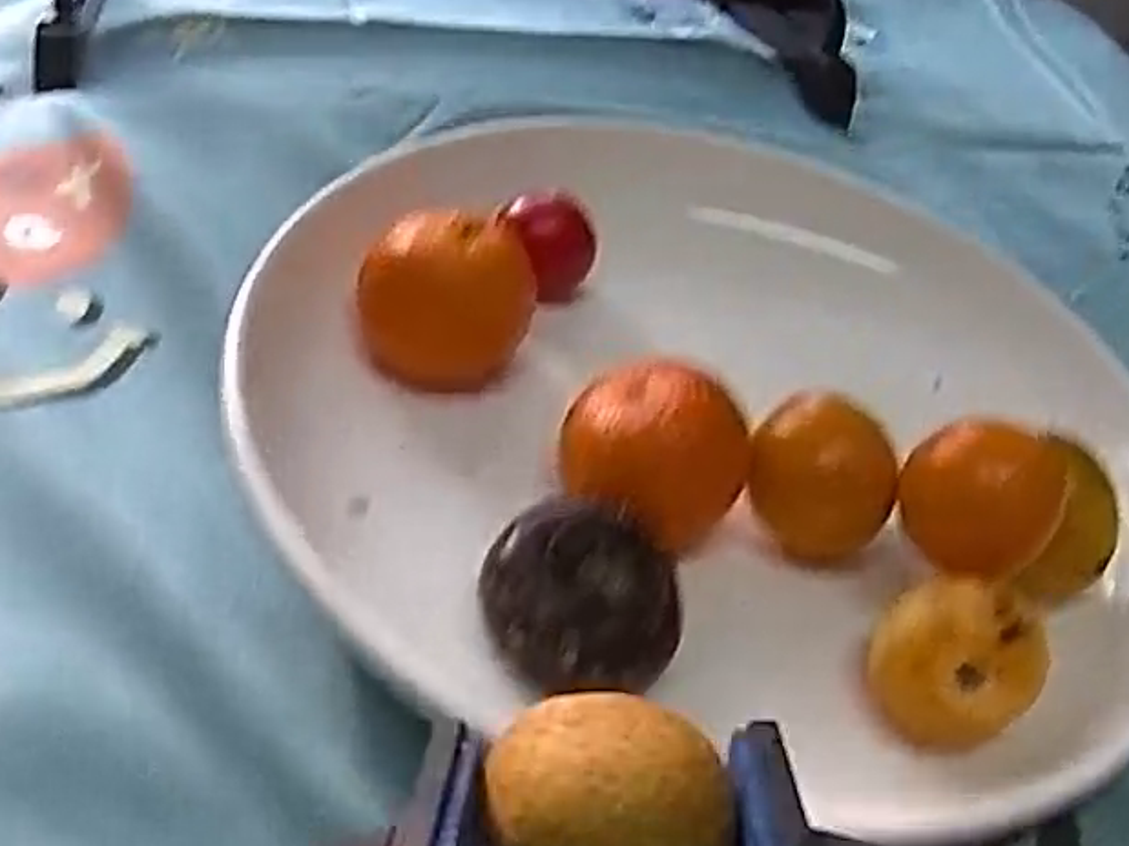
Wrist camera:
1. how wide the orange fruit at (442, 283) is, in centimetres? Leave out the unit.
4.6
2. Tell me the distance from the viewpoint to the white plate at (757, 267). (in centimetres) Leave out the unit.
36.0
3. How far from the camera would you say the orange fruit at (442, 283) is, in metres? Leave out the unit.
0.271
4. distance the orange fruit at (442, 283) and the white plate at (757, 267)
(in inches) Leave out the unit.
5.0
